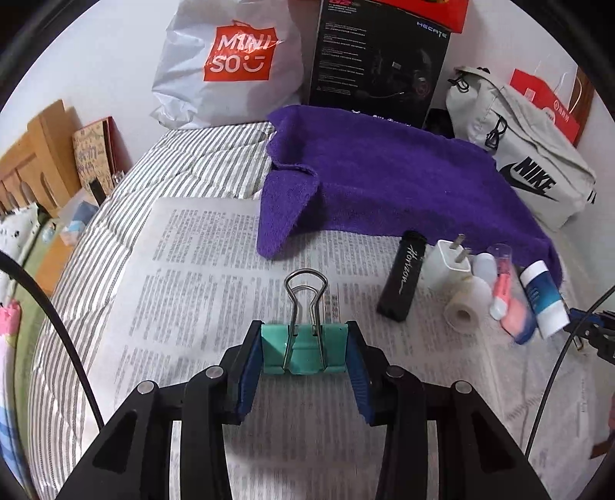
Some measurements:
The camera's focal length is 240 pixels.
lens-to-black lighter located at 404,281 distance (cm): 15.0
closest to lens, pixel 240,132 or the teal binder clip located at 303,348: teal binder clip located at 303,348
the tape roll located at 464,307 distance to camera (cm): 12.5
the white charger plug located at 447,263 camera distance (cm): 14.0
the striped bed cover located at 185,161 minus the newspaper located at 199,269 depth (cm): 8.6
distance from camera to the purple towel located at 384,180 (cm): 22.8
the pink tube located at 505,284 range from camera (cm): 15.5
